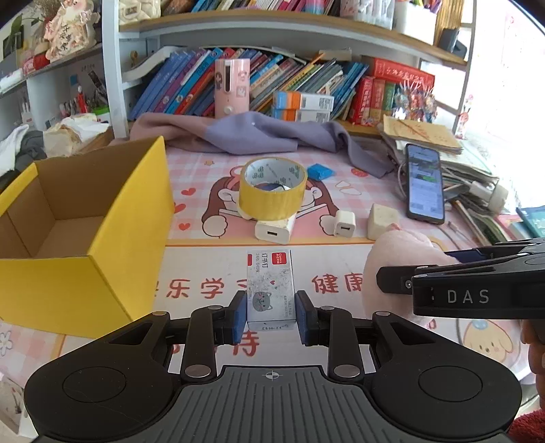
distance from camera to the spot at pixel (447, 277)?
The spot at pixel (447, 277) sits about 0.081 meters away.
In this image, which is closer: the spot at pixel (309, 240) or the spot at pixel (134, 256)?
I'd say the spot at pixel (134, 256).
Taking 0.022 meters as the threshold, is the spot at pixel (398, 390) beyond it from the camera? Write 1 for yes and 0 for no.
1
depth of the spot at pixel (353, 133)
I'd estimate 0.592 meters.
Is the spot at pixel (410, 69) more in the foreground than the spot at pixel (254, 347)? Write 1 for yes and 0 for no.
0
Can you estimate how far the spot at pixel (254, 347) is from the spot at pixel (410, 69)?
Around 0.781 meters.
